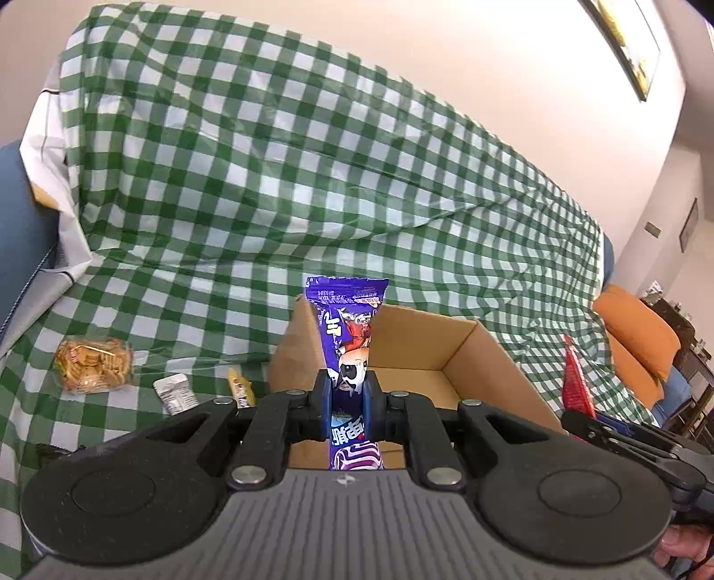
Q1. Pick the nearer of the checked cloth at (268, 201) and the cracker bag at (94, 366).
A1. cracker bag

Q2. Of pixel (72, 360) and the purple packet at (346, 330), which has the smaller depth?
A2. purple packet at (346, 330)

Q3. pixel (586, 223) vs pixel (540, 142), which is further away
A3. pixel (586, 223)

Q4. How far back from the lens is pixel (259, 363) in cm? Leave out the unit.
A4. 41.7

Q5. How far is the cracker bag at (94, 366) to the purple packet at (346, 330) in cm? Leave out the unit.
A5. 29.5

Q6. How distant is pixel (586, 223) from pixel (72, 360) in cm? Leave out the unit.
A6. 145.2

Q7. how far past pixel (116, 85) is pixel (620, 335), depth-wise
Report lengths in cm. Leave out the unit.
A7. 68.2

